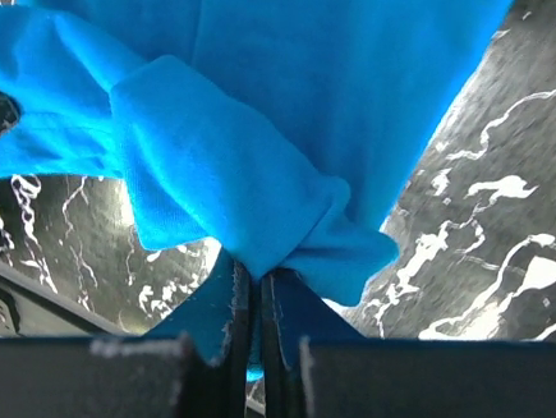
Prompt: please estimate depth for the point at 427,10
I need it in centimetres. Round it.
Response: 16 cm

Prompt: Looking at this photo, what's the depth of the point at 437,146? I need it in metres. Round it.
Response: 0.20 m

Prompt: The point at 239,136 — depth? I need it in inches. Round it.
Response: 5 in

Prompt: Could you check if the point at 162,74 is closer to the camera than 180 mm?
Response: yes

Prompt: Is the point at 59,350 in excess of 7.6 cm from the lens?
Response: no

